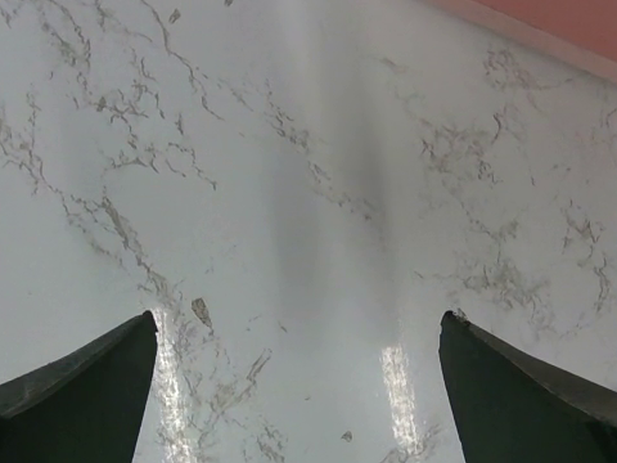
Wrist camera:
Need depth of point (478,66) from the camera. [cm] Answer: Estimated at 24.5 cm.
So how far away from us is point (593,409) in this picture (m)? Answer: 0.079 m.
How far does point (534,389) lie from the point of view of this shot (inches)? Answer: It's roughly 3.5 in from the lens.
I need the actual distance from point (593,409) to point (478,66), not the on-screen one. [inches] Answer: Somewhere around 7.9 in.
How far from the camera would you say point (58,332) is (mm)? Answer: I'd estimate 248 mm.
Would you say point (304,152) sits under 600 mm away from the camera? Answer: yes
